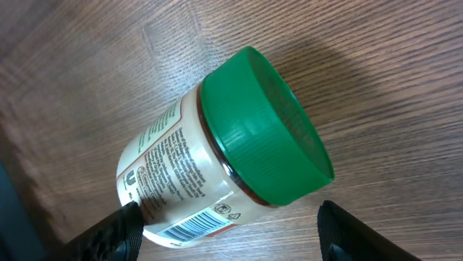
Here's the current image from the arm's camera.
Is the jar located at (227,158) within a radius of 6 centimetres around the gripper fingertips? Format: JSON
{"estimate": true}
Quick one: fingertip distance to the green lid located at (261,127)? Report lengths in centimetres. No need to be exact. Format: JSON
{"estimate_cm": 4}
